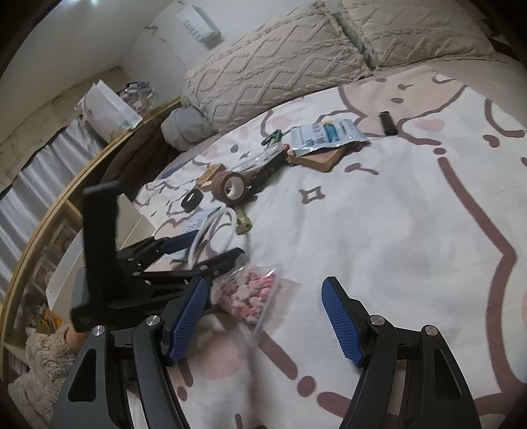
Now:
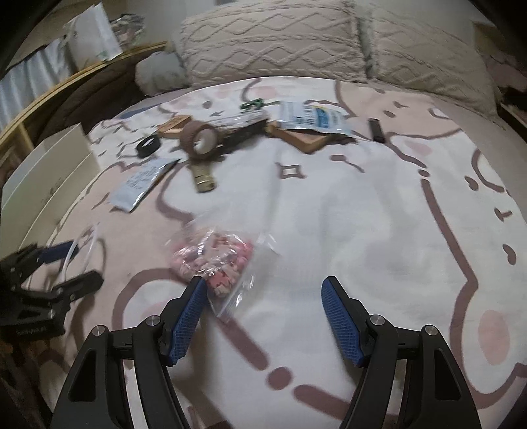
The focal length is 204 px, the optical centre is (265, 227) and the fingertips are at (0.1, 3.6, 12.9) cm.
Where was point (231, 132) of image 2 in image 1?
[255, 173]
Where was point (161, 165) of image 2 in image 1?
[205, 216]
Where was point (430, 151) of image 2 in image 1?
[443, 124]
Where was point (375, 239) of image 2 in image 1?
[395, 240]
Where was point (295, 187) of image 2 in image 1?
[317, 209]
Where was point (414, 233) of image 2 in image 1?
[435, 222]
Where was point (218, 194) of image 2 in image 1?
[253, 233]
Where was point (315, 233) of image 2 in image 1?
[337, 248]
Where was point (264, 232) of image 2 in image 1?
[293, 258]
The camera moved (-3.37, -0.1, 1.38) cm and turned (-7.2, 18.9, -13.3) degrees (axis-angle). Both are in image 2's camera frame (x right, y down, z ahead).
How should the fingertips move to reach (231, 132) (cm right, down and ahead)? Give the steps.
Same point in image 1: (255, 173)
Lens distortion: too large to triangulate
Estimated depth ≈ 21.5 cm
Right of the camera ≈ -3.9 cm
Down from the camera ≈ -10.9 cm
Offset = (right, down, depth) - fingertips = (-3.9, -10.9, 21.5) - (0.1, 3.6, 12.9) = (-4.0, -14.5, 8.6) cm
Between the fingers? no
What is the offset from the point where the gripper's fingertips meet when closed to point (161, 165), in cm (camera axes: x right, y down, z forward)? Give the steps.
Same point in image 1: (205, 216)
Lens distortion: too large to triangulate
Estimated depth ≈ 22.1 cm
Right of the camera ≈ -12.8 cm
Down from the camera ≈ -7.7 cm
Offset = (right, down, depth) - fingertips = (-12.8, -7.7, 22.1) - (0.1, 3.6, 12.9) = (-12.9, -11.3, 9.2) cm
Between the fingers? no
